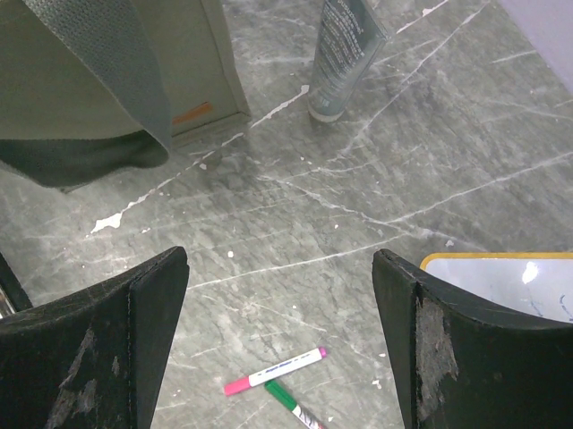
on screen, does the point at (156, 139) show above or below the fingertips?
Above.
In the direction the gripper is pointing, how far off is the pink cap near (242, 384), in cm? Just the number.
1.9
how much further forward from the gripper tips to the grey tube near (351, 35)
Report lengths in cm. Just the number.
20.7
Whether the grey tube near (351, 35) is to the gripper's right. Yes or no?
Yes.
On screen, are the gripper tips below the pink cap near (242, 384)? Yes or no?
No.
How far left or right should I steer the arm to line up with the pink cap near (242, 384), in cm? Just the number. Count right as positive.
-5.5
